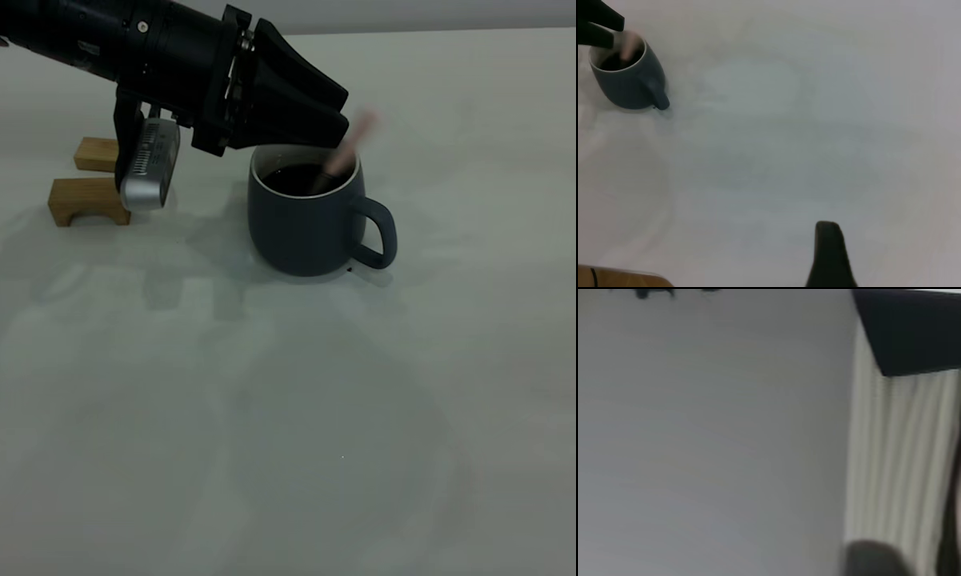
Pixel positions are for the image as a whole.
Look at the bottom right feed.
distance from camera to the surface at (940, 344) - 1.10 m
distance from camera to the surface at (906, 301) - 1.13 m
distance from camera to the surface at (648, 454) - 1.47 m
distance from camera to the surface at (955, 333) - 1.05 m
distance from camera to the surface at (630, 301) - 1.48 m
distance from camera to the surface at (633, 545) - 1.45 m
